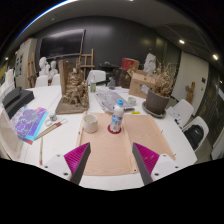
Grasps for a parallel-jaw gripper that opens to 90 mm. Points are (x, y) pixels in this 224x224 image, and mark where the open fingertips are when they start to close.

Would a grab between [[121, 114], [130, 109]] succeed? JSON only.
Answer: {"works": false, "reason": "misses"}

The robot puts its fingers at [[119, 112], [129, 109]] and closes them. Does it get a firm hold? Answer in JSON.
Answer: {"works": false, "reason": "misses"}

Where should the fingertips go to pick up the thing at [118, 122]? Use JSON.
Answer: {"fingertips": [[113, 105], [125, 107]]}

